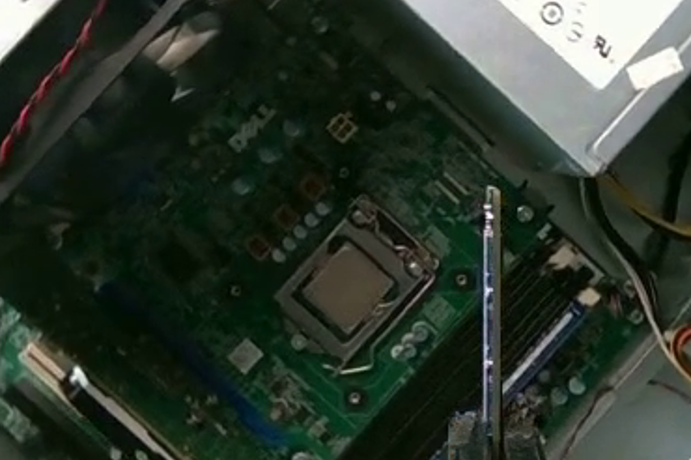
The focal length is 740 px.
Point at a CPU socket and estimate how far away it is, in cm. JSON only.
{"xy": [368, 270], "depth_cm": 34.3}
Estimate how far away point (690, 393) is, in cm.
36.8
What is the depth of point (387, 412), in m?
0.34
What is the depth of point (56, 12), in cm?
19.6
